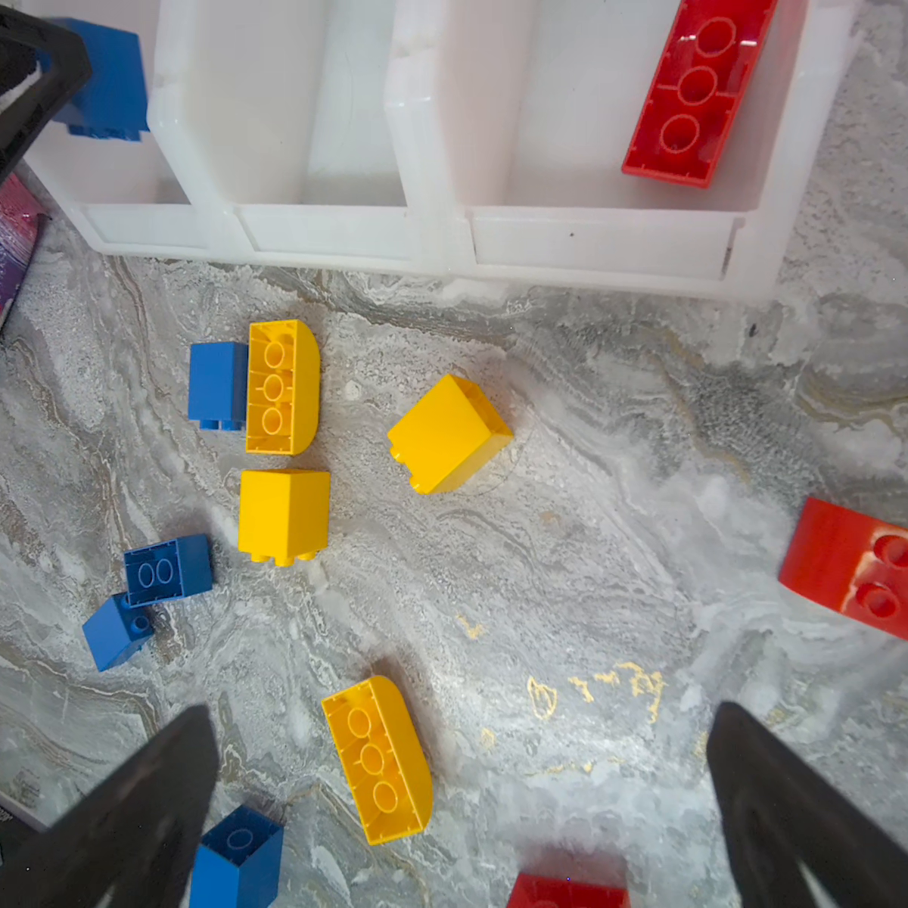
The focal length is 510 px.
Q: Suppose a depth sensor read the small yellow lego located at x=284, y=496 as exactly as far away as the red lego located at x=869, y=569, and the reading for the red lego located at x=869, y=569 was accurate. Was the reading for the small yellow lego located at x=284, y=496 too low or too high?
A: too low
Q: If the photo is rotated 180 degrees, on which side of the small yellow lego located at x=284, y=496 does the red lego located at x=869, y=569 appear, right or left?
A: left
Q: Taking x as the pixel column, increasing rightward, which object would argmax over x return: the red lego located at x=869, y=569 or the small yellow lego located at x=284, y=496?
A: the red lego
